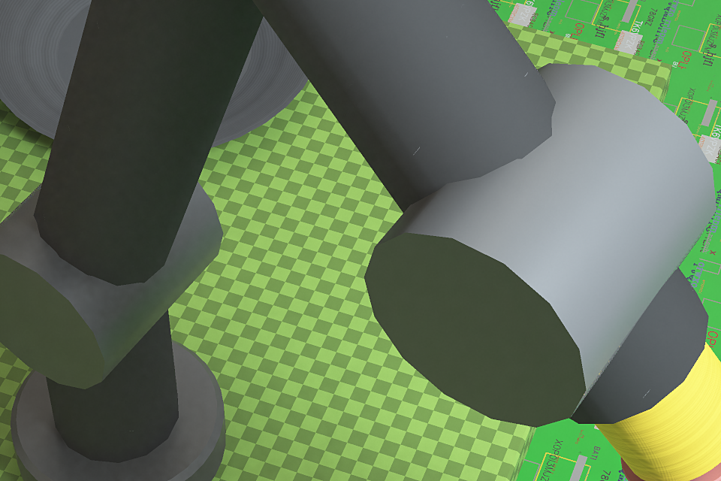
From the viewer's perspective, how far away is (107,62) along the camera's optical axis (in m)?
0.904

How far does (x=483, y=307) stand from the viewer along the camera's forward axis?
75.3 centimetres

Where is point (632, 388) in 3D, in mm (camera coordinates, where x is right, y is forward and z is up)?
(108, 797, -59)

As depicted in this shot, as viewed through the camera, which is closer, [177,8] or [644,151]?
[644,151]

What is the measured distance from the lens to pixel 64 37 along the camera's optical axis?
1474mm

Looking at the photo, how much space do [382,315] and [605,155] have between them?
109mm

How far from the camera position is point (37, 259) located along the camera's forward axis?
1047mm

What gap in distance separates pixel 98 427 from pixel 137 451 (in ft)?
0.116

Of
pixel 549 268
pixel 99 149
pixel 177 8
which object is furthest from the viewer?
pixel 99 149

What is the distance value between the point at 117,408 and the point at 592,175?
18.70 inches

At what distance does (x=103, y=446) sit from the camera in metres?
1.186

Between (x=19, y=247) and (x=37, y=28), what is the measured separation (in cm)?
45.2

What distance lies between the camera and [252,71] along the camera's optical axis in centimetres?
145.0

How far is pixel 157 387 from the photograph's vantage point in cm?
116.5

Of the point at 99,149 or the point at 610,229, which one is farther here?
the point at 99,149

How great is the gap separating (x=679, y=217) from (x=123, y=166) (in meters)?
0.297

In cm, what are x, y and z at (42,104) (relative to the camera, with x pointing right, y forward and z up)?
(-22.4, 141.6, 9.5)

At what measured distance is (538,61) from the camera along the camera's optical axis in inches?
57.73

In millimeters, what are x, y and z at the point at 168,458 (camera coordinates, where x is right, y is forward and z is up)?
(-114, 1200, -129)

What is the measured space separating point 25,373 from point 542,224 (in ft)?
2.026

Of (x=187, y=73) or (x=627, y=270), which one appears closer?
(x=627, y=270)

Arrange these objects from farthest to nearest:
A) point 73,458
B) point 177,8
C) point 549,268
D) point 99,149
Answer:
point 73,458 > point 99,149 > point 177,8 > point 549,268

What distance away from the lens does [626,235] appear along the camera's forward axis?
2.484 ft
